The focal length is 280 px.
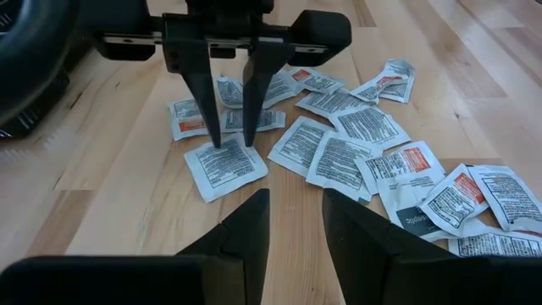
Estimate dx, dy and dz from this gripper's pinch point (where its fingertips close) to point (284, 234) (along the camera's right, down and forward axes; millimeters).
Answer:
(-2, 33, 70)

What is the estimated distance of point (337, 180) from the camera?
0.659 feet

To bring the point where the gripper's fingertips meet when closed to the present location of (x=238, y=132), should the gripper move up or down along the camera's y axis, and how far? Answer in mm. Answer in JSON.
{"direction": "up", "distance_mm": 39}

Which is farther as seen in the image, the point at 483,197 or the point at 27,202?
the point at 27,202

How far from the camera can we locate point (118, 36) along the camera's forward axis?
18.2 centimetres

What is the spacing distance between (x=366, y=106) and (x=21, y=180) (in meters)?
0.299

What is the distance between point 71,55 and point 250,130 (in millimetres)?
264

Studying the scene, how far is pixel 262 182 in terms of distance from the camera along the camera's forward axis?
0.680 feet

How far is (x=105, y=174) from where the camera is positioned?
22.1 cm

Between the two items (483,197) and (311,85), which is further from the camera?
(311,85)

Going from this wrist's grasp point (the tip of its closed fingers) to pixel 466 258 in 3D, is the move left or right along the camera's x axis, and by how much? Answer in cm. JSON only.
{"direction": "right", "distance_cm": 1.7}

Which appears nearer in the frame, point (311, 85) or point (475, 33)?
point (311, 85)

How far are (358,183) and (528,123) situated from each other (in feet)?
0.547

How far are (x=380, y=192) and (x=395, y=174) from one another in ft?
0.067

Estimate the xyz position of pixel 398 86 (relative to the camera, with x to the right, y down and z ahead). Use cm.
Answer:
(12.4, -6.7, 27.0)

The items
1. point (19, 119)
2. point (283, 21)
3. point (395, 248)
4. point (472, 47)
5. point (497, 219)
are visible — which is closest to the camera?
point (395, 248)

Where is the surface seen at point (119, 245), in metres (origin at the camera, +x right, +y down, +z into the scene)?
(-0.102, 0.060, 0.181)

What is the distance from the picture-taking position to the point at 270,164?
0.218m

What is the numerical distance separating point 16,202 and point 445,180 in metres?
0.319

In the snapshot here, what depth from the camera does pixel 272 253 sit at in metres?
0.172

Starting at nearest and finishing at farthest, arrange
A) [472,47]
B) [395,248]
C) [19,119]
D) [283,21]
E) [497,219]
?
[395,248]
[497,219]
[19,119]
[472,47]
[283,21]

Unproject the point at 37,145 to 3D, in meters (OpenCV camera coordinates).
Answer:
(-0.215, -0.009, 0.247)

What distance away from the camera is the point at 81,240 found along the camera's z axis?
0.184 m

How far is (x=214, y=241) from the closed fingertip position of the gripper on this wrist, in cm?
5.1

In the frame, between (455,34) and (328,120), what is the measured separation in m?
0.228

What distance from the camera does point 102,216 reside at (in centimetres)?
19.5

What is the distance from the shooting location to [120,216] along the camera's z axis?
7.66 inches
